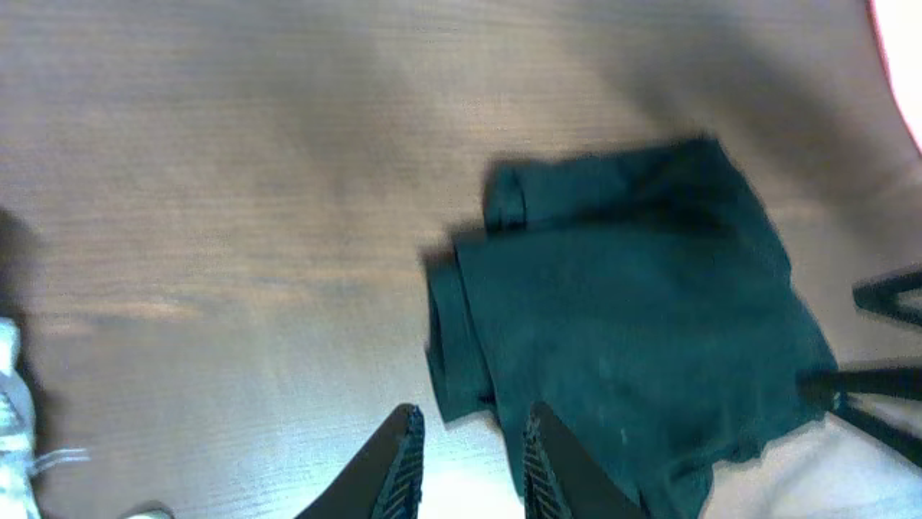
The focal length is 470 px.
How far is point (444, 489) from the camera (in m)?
0.314
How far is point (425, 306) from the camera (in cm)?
33.1
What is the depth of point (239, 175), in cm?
31.6
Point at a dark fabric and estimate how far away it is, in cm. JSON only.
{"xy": [620, 312], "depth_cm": 33.1}
